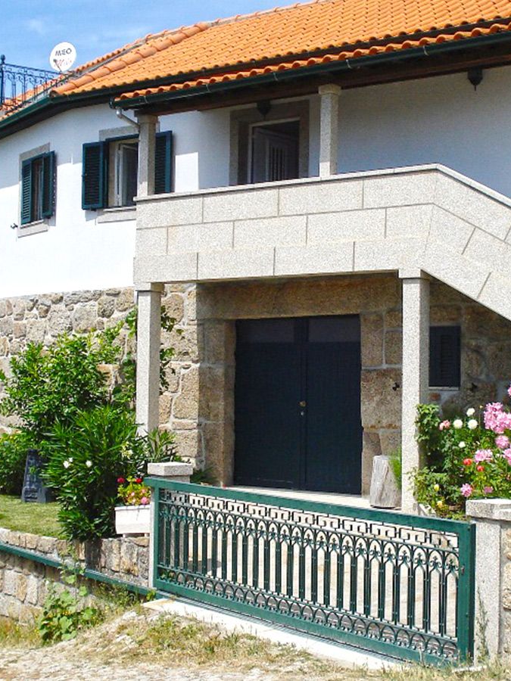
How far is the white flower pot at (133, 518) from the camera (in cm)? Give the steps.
Endpoints: (114, 520), (151, 520)
Actual size ≈ 35.6 cm
Size in pixels = 151 - 114 = 37 px
Focal length ≈ 1040 px
Distance = focal length * actual size / size in pixels = 1040 * 35.6 / 37 = 1000.6 cm
